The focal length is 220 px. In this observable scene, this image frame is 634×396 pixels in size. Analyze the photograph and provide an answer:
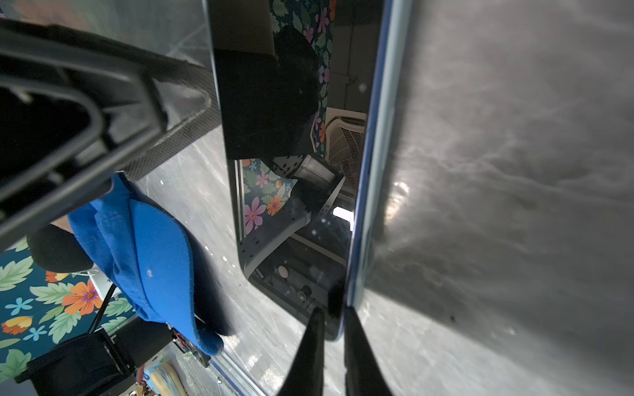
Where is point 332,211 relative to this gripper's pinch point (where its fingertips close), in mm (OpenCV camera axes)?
(2, -42, 5)

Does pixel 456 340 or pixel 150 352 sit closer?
pixel 456 340

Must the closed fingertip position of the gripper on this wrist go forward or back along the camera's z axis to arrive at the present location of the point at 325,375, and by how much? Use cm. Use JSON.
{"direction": "forward", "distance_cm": 6.6}

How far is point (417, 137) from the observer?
7.1 cm

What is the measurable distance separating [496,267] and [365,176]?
0.164ft

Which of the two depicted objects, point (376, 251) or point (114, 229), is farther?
point (114, 229)

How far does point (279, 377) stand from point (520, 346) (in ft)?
0.709

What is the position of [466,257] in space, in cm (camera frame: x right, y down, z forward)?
(4.6, 2.1, 7.5)

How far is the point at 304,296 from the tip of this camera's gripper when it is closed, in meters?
0.022

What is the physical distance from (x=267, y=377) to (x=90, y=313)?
2.108 ft

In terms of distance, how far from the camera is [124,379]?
1.009 feet

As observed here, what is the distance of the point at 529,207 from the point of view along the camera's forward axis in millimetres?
61

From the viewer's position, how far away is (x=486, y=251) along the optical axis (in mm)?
71

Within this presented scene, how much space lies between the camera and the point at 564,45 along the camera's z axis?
0.048 metres

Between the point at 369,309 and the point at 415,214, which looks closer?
the point at 415,214

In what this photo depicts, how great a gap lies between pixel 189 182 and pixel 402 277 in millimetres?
167

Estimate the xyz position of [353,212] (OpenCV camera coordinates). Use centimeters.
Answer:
(0.9, 0.8, 8.8)

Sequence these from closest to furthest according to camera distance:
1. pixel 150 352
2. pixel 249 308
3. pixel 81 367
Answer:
pixel 249 308 → pixel 81 367 → pixel 150 352

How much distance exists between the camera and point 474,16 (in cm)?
5.4

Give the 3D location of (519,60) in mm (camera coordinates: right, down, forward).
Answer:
(44, -29, 52)

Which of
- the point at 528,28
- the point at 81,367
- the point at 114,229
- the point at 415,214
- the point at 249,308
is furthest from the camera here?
the point at 81,367

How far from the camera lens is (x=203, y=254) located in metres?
0.212

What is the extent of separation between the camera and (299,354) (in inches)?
2.64

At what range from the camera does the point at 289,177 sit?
0.104m

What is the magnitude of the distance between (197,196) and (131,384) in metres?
0.338

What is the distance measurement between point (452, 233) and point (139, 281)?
29.3cm

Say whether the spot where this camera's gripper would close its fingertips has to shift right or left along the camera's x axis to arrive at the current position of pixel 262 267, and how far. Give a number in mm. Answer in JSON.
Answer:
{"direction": "left", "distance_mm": 37}
